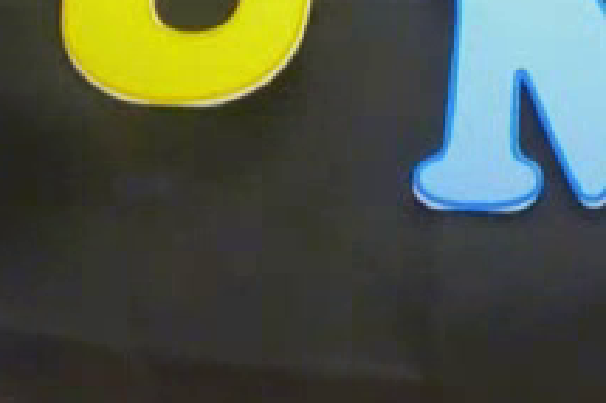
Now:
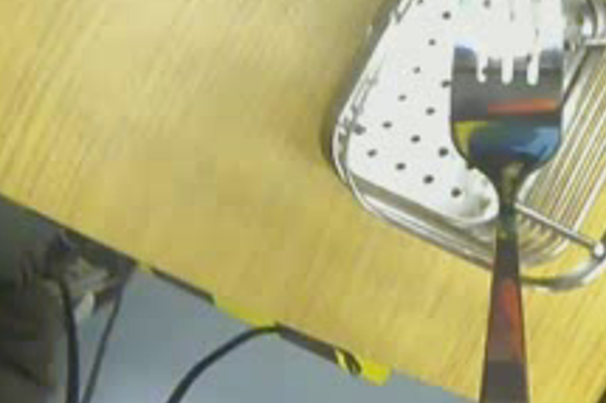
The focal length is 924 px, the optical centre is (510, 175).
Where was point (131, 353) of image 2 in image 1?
out of view
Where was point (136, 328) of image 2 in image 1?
out of view
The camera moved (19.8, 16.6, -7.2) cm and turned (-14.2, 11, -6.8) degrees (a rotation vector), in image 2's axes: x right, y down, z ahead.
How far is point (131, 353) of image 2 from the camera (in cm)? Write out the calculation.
Match in image 1: out of view, so can't triangulate
Estimated depth: about 98.7 cm
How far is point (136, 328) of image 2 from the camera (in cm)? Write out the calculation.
Match in image 1: out of view, so can't triangulate
Estimated depth: about 99.2 cm
